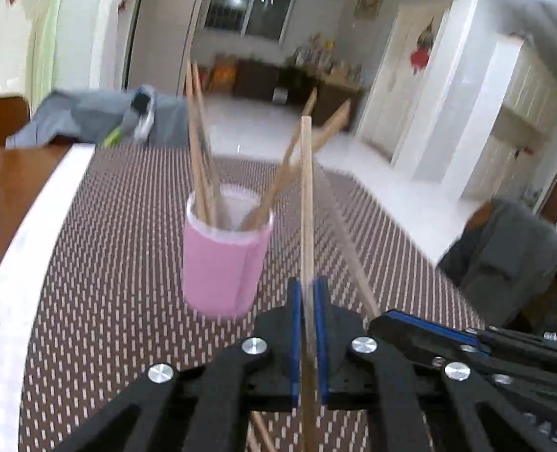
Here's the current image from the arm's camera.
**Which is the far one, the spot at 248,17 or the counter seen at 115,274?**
The spot at 248,17 is further away.

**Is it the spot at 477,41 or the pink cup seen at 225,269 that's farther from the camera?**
The spot at 477,41, it's more distant.

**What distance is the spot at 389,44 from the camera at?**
317.7 centimeters or so.

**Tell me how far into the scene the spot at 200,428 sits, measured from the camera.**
Approximately 5.1 centimeters.

